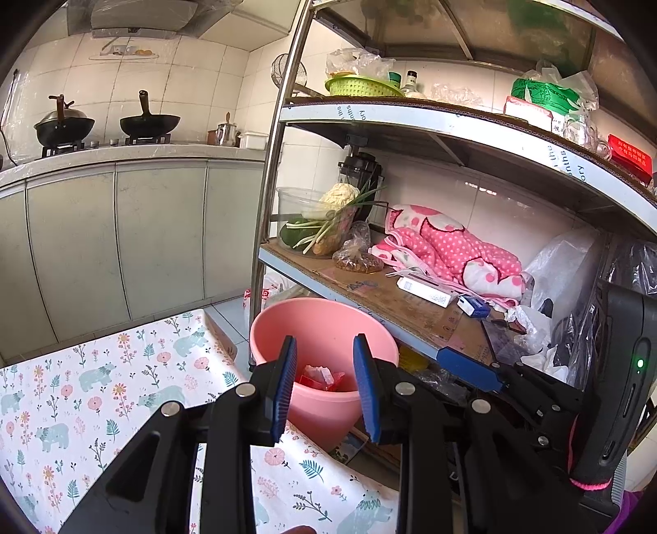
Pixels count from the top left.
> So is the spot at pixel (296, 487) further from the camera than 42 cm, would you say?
Nope
